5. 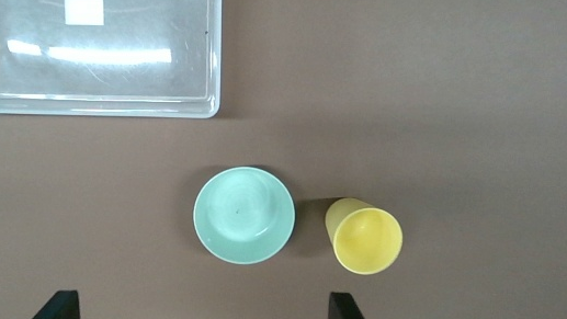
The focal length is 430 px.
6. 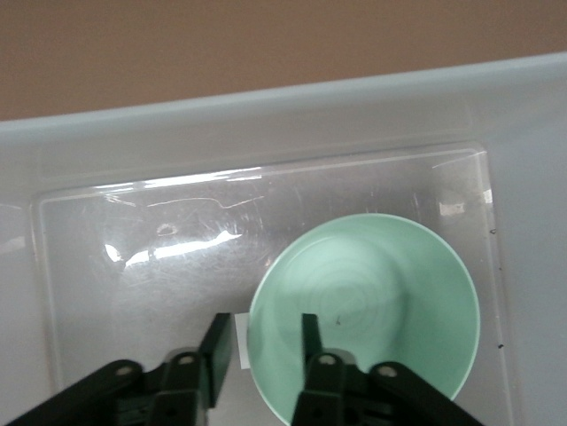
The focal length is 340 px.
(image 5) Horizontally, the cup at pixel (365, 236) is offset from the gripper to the right.
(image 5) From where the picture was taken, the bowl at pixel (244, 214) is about 550 mm away.
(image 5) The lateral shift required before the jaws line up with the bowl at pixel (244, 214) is 27 mm to the right.
